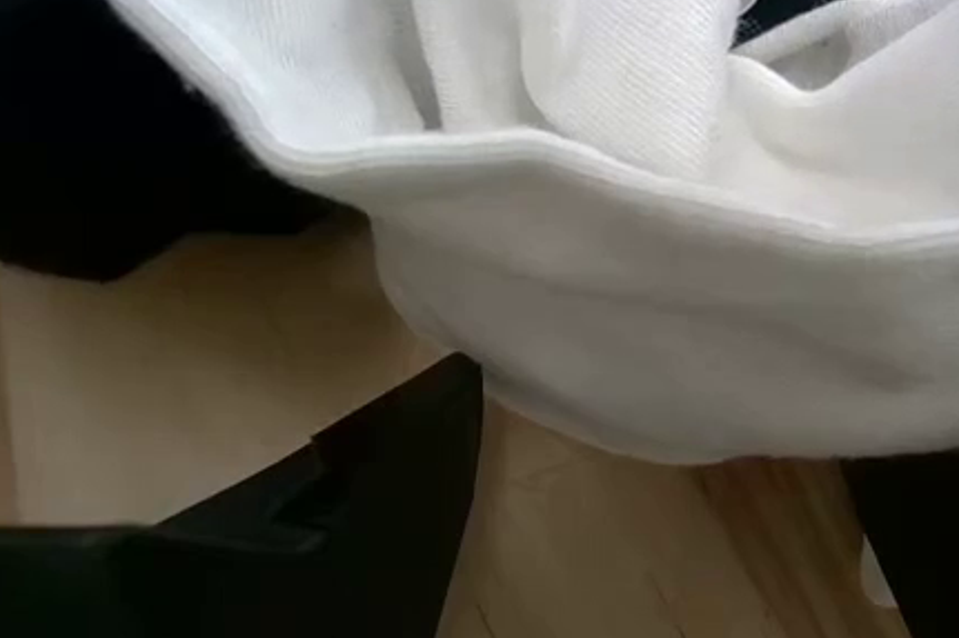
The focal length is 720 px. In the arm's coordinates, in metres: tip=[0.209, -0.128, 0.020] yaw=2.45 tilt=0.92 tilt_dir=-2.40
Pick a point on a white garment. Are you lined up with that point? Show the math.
White garment: at (737, 258)
Where the gripper would land if it went straight down: (653, 390)
Offset right in the image ≈ -0.007 m, after correcting for the viewing angle (in raw pixels, the point is right of the landing spot)
Offset up in the image ≈ -0.009 m, after correcting for the viewing angle (in raw pixels, the point is above the landing spot)
Image right, in the arm's axes = (cos(yaw), sin(yaw)) = (cos(2.45), sin(2.45)) = (-0.770, 0.638)
Image up, in the arm's axes = (-sin(yaw), cos(yaw)) = (-0.638, -0.770)
Move = offset right · image right + offset up · image up = -0.007 · (-0.770, 0.638) + (-0.009) · (-0.638, -0.770) = (0.011, 0.002) m
New position = tip + move = (0.209, -0.128) + (0.011, 0.002) = (0.220, -0.126) m
Distance to move = √(0.011² + 0.002²) = 0.011 m
Lined up (within 0.02 m)? 0.011 < 0.02, so yes
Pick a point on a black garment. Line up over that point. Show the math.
Black garment: at (54, 154)
Where the gripper would land if it went straight down: (653, 390)
Offset right in the image ≈ -0.080 m
Offset up in the image ≈ 0.015 m
Image right, in the arm's axes = (cos(yaw), sin(yaw)) = (cos(2.45), sin(2.45)) = (-0.770, 0.638)
Image up, in the arm's axes = (-sin(yaw), cos(yaw)) = (-0.638, -0.770)
Move = offset right · image right + offset up · image up = -0.080 · (-0.770, 0.638) + 0.015 · (-0.638, -0.770) = (0.052, -0.063) m
New position = tip + move = (0.209, -0.128) + (0.052, -0.063) = (0.261, -0.191) m
Distance to move = √(0.052² + (-0.063)²) = 0.082 m
Lined up to begin with (within 0.02 m)? 0.082 ≥ 0.02, so no
